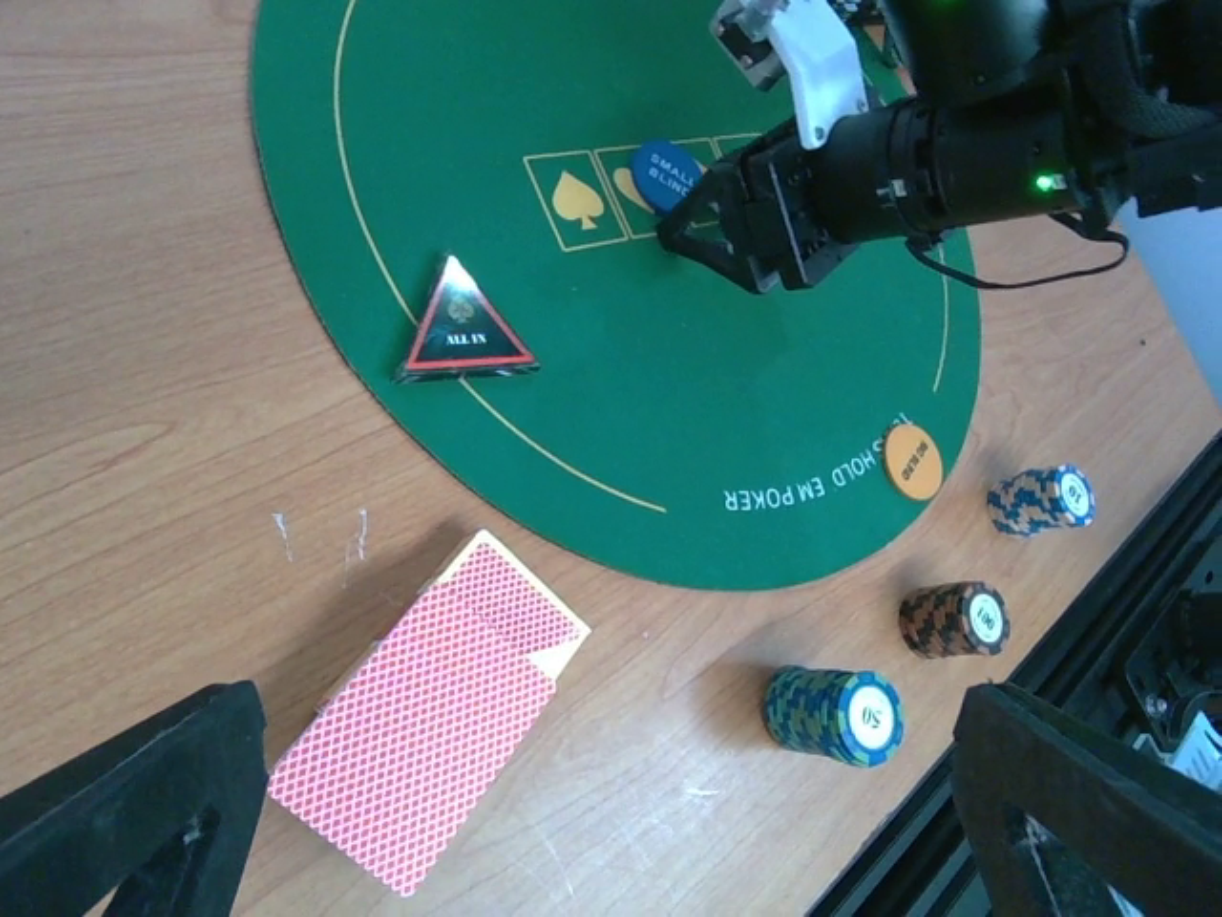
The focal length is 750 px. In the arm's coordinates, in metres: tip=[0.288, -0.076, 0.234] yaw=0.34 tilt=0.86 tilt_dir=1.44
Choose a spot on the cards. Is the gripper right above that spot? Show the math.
Cards: at (430, 707)
Spot straight below the gripper: (355, 710)
Offset right in the picture ≈ 0.027 m
Offset up in the picture ≈ 0.001 m
Picture right, in the arm's axes = (cos(yaw), sin(yaw)) = (cos(0.34), sin(0.34)) = (0.943, 0.333)
Picture up, in the arm's axes = (-sin(yaw), cos(yaw)) = (-0.333, 0.943)
Move = offset right × picture right + offset up × picture up = 0.027 × (0.943, 0.333) + 0.001 × (-0.333, 0.943) = (0.025, 0.010) m
Target = tip + move = (0.288, -0.076) + (0.025, 0.010) = (0.313, -0.066) m
Distance to move = √(0.025² + 0.010²) = 0.027 m
Lined up (within 0.02 m)? 0.027 ≥ 0.02, so no
